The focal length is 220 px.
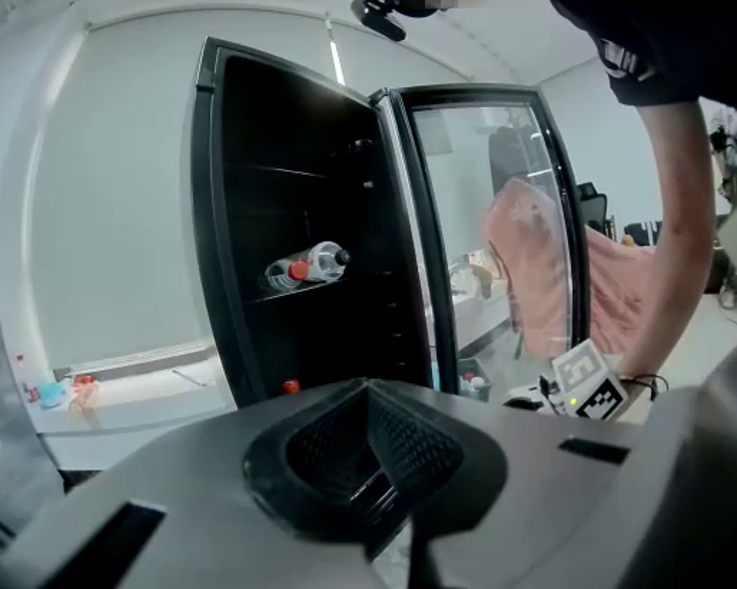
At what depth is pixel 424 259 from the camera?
0.44 metres

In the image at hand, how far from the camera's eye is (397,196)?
0.42 m

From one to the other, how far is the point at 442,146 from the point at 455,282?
314mm

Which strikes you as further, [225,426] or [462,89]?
[462,89]

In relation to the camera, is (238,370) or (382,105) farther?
(382,105)

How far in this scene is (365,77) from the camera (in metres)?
1.09

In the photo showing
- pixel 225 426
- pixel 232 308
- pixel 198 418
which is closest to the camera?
pixel 225 426

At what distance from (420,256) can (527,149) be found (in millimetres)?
402

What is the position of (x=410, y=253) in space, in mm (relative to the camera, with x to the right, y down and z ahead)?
(88, -85, 443)

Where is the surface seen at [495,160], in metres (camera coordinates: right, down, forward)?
(0.316, -0.318, 0.424)

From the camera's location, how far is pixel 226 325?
0.632ft

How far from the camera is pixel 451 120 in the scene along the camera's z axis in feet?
1.28

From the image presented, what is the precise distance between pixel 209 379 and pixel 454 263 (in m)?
0.96

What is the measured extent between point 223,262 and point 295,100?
34.5cm

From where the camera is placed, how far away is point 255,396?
208 millimetres

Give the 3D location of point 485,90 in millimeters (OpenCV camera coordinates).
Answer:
(287, -474, 345)

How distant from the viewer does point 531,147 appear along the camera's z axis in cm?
39.2

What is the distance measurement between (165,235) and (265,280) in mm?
759

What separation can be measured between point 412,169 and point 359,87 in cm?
132.1

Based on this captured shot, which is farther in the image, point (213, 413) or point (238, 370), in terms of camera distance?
point (213, 413)

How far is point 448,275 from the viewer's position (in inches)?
16.93

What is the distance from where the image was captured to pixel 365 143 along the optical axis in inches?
16.32

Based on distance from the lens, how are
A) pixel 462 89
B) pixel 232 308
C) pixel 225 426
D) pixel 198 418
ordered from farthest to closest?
pixel 198 418, pixel 462 89, pixel 232 308, pixel 225 426
